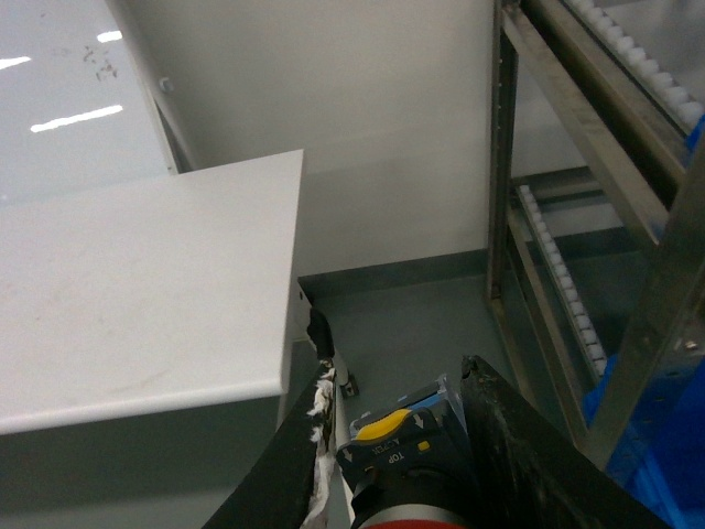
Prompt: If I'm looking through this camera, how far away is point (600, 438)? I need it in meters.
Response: 0.634

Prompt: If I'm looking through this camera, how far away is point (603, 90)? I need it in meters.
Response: 0.568

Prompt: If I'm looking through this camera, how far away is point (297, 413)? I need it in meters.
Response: 0.079

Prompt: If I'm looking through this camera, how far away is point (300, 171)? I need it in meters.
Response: 0.743

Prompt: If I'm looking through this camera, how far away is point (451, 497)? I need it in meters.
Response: 0.087

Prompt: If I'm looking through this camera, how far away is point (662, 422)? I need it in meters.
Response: 0.547

